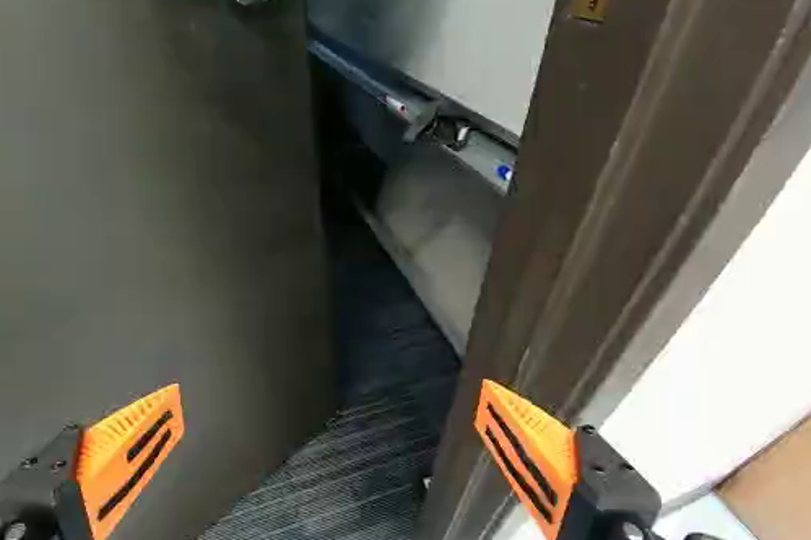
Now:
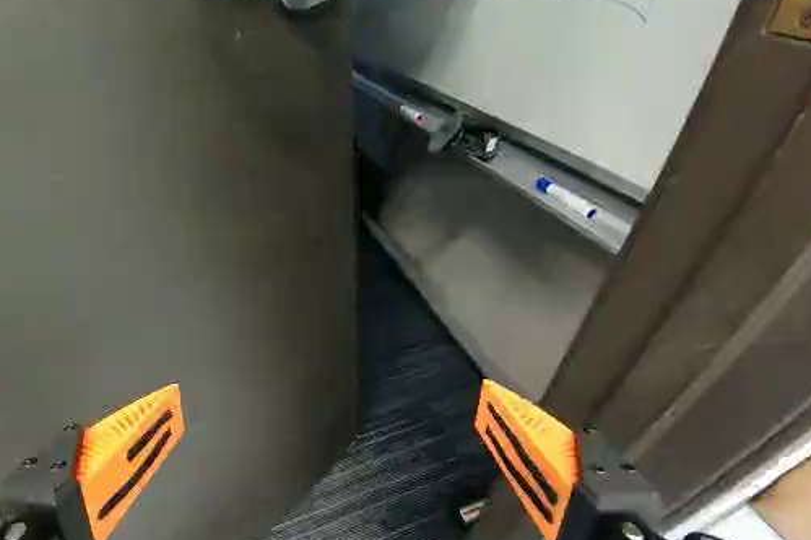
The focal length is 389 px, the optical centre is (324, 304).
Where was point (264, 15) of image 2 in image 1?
[222, 10]
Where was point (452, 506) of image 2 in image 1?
[420, 478]
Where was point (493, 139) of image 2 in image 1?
[464, 128]
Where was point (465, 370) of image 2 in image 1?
[445, 355]
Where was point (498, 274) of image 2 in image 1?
[477, 262]
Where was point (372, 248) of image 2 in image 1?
[366, 237]
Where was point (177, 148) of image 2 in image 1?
[140, 126]
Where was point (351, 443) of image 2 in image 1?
[331, 419]
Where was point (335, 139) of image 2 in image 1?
[294, 122]
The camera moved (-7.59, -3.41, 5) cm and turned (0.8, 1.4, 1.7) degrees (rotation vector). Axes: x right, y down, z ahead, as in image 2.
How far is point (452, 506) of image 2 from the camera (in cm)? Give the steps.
Match in image 1: (420, 478)
Lens distortion: small
Without the rotation = (420, 478) rotated by (-0.8, -1.4, -1.7) degrees = (416, 481)
Disparity in x = 416 - 452 = -36 px
Pixels from centre = 416 - 324 = 92 px
Depth = (focal length × move right - pixels from centre × move ahead) / disparity = (389 × (-7.59) - 92 × 5) / (-36) = (-2952.51 - 460) / (-36) = -3412.51 / (-36) = 94.8 cm
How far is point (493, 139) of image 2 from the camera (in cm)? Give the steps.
Match in image 1: (464, 128)
Lens distortion: small
Without the rotation = (464, 128) rotated by (-0.8, -1.4, -1.7) degrees = (447, 132)
Disparity in x = 447 - 493 = -46 px
Pixels from centre = 447 - 324 = 123 px
Depth = (focal length × move right - pixels from centre × move ahead) / disparity = (389 × (-7.59) - 123 × 5) / (-46) = (-2952.51 - 615) / (-46) = -3567.51 / (-46) = 77.6 cm
